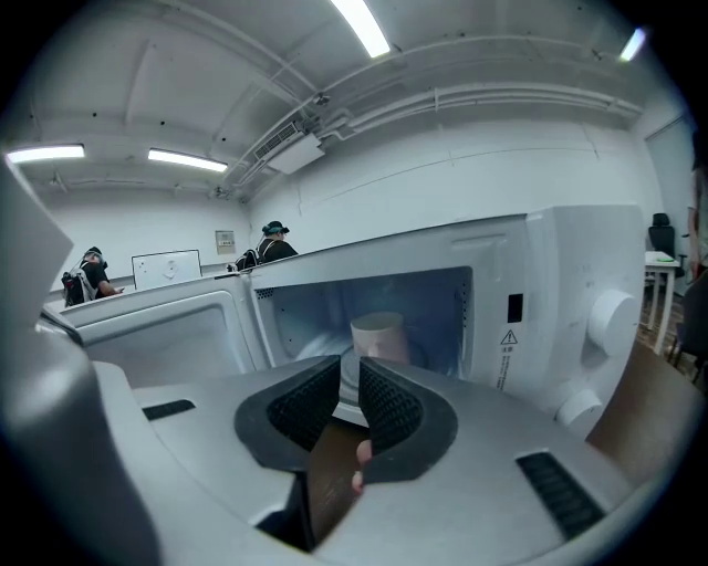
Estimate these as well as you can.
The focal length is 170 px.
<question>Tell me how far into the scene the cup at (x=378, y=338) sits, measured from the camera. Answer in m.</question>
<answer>Roughly 0.204 m.</answer>
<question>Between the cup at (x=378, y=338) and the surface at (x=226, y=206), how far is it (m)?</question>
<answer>Roughly 4.530 m.</answer>
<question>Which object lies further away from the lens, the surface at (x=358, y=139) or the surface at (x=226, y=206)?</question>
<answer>The surface at (x=226, y=206).</answer>
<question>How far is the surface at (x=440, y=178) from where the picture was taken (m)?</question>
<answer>Roughly 1.787 m.</answer>
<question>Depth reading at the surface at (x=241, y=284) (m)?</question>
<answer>Roughly 0.233 m.</answer>
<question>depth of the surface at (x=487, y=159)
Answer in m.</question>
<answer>Roughly 1.459 m.</answer>
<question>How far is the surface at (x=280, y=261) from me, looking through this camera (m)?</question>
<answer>Roughly 0.196 m.</answer>
